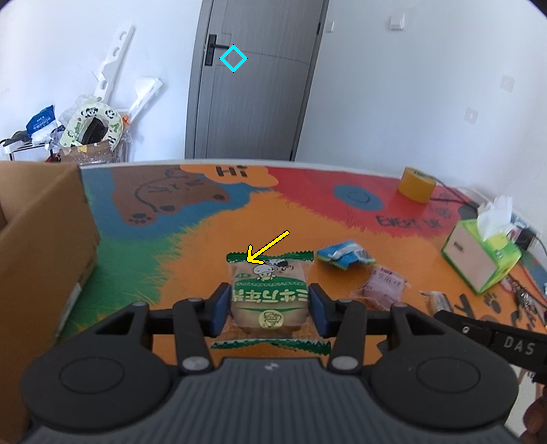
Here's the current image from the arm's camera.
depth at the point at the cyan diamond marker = 1413 mm.
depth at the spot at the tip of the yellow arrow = 154 mm.
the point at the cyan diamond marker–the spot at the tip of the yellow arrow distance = 1727 mm.
